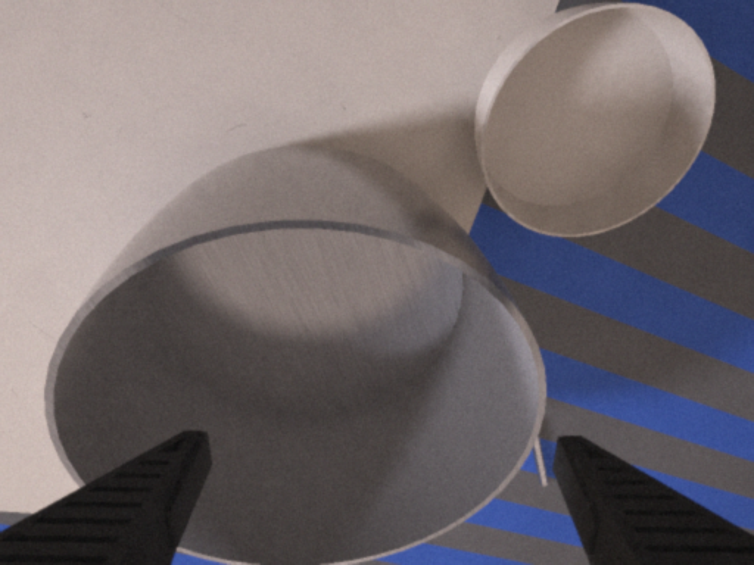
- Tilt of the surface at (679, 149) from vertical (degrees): 7 degrees
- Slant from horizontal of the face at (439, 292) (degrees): 0 degrees
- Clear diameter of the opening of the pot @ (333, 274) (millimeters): 144 mm
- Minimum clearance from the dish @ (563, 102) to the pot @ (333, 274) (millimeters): 15 mm
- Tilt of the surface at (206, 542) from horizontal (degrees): 89 degrees
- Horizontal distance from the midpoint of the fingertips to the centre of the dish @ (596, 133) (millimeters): 94 mm
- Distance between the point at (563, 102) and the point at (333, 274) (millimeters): 106 mm
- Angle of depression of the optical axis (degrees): 56 degrees
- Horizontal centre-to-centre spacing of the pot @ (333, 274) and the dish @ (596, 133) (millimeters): 122 mm
